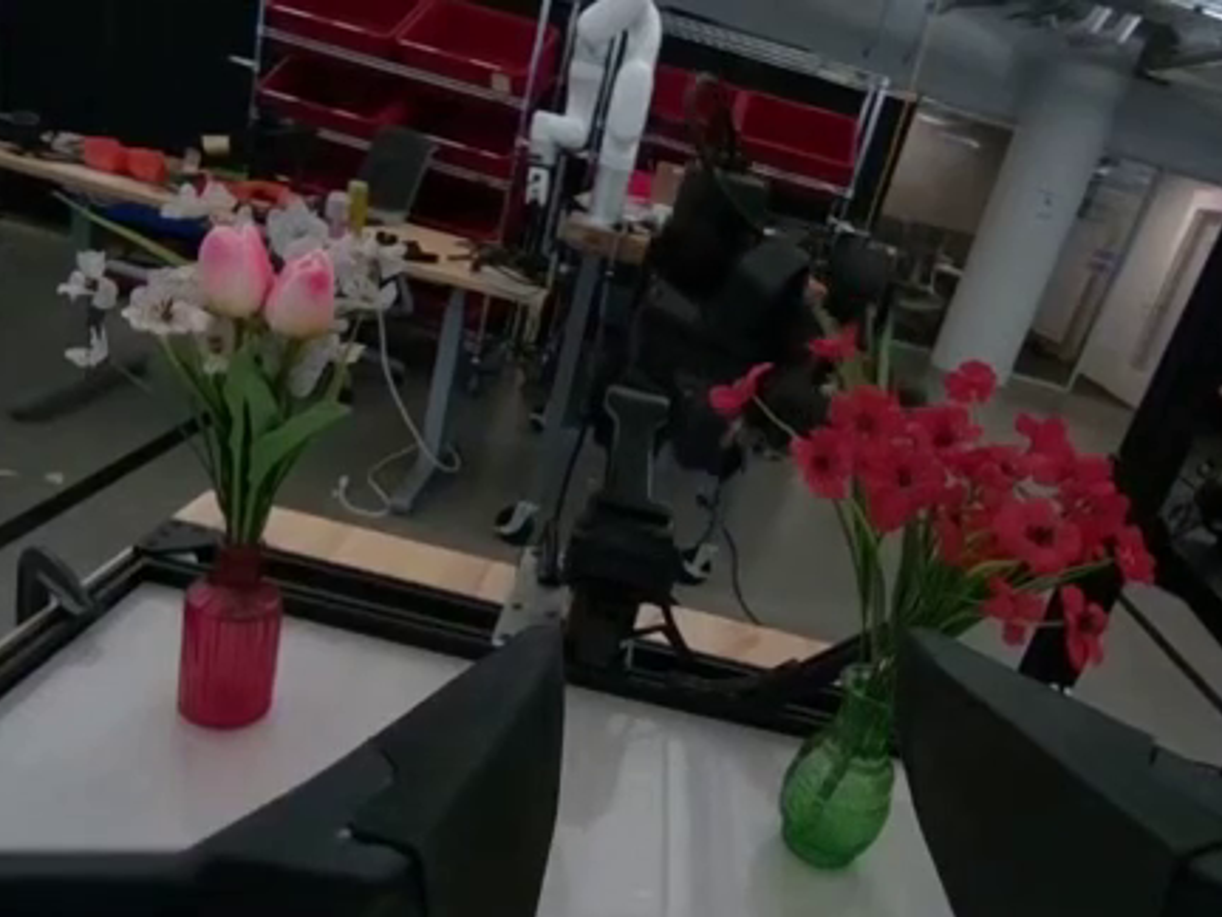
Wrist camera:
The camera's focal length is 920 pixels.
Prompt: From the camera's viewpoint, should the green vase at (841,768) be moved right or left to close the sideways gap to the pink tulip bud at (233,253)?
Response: left

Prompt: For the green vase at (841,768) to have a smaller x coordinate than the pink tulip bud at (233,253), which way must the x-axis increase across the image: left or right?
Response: left

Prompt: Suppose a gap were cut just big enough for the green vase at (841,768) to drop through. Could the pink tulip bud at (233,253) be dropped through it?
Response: yes

